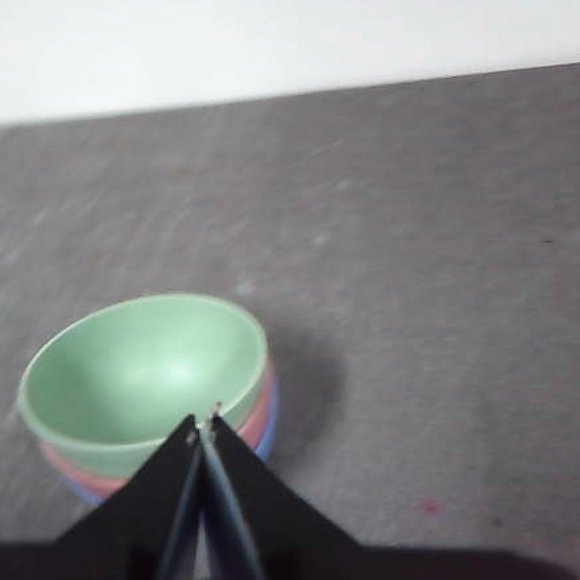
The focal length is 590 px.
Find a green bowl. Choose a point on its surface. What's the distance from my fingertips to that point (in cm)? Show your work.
Where the fingertips would meet: pixel (202, 429), depth ≈ 13.4 cm
Green bowl: pixel (108, 388), depth ≈ 43.6 cm
Ahead = object depth − fingertip depth = 43.6 − 13.4 = 30.2 cm
Right of the fingertips ≈ -6.9 cm
Down from the fingertips ≈ 2.8 cm
Distance = √(ahead² + right² + down²) = √(30.2² + (-6.9)² + 2.8²) = 31.1 cm
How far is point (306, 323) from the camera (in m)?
0.491
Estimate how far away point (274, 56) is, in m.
0.727
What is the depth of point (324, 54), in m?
0.715
